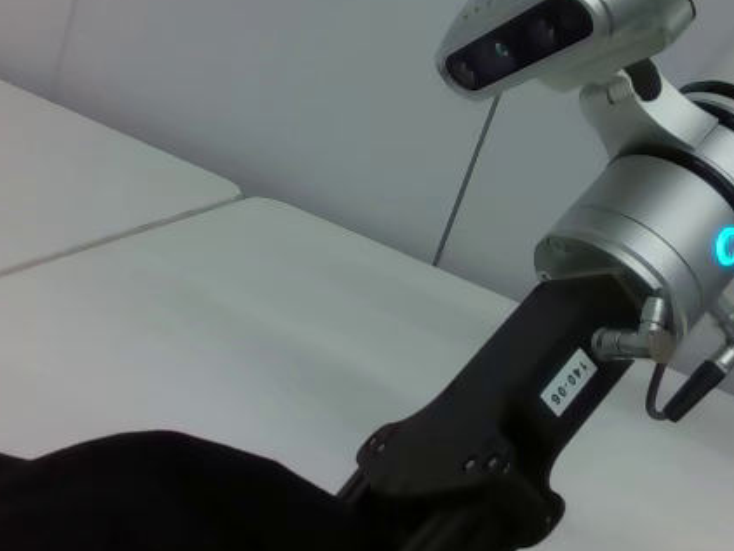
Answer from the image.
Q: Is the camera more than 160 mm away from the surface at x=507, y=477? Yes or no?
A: Yes
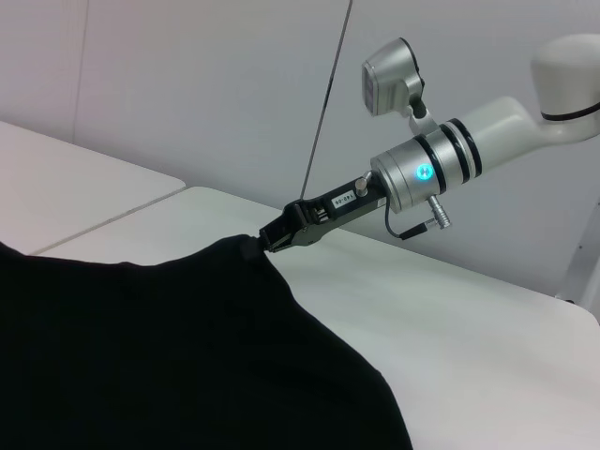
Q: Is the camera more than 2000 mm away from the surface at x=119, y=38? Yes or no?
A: No
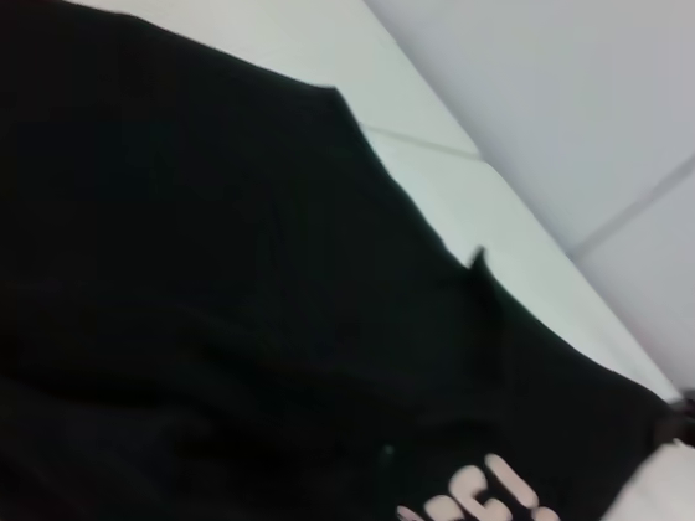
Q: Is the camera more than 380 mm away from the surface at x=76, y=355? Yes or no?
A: No
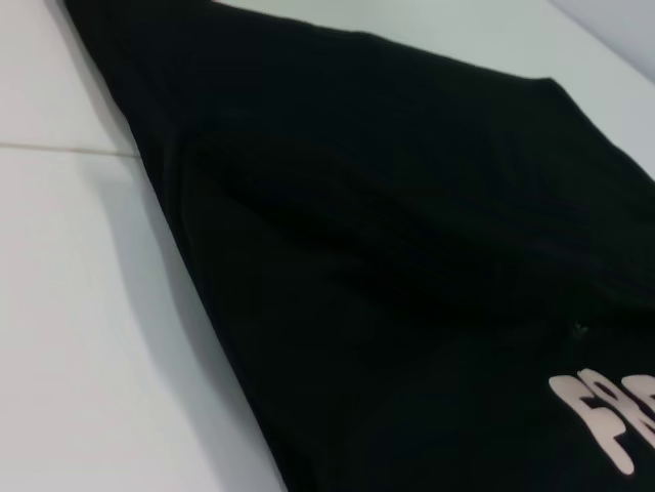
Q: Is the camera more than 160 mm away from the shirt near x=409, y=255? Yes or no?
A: Yes
